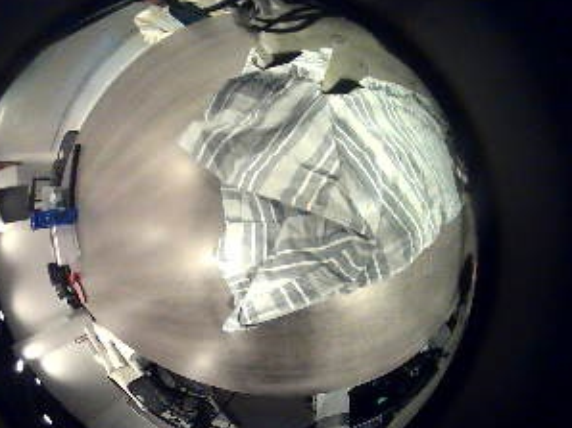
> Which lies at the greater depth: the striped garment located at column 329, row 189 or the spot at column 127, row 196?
spot at column 127, row 196
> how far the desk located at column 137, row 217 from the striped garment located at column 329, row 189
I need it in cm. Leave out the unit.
30.4
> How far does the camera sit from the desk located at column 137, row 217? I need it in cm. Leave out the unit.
16.8
